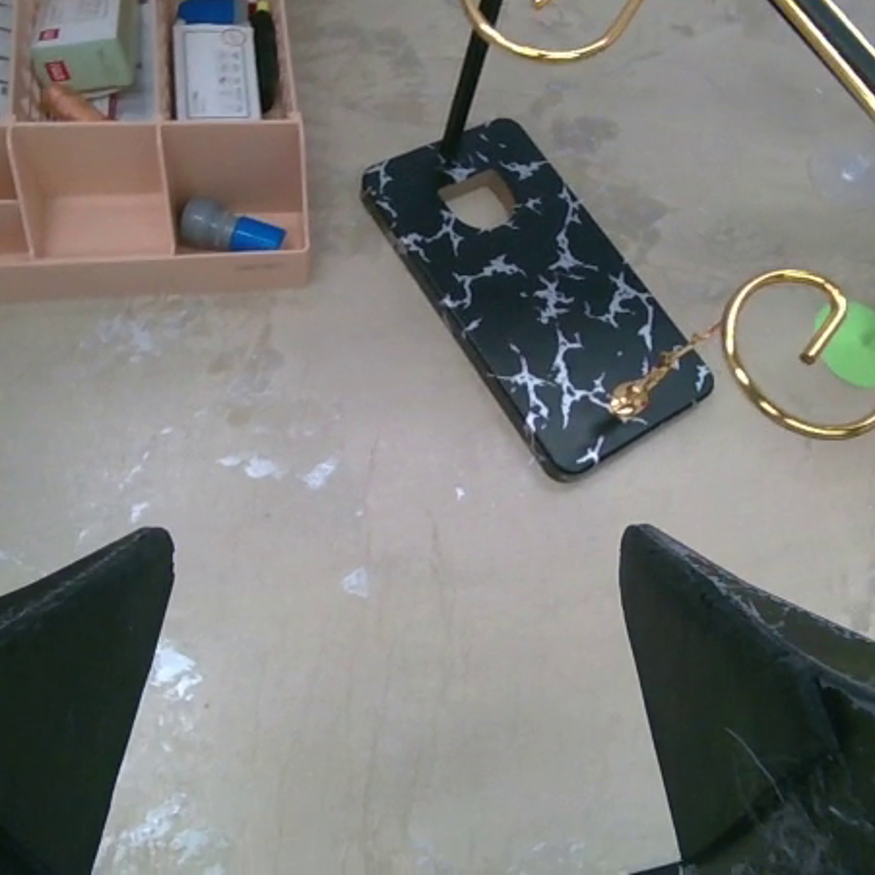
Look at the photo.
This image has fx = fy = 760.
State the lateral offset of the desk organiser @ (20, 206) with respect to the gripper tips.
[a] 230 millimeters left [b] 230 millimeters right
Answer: a
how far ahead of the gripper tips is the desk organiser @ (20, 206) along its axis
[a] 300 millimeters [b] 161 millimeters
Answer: a
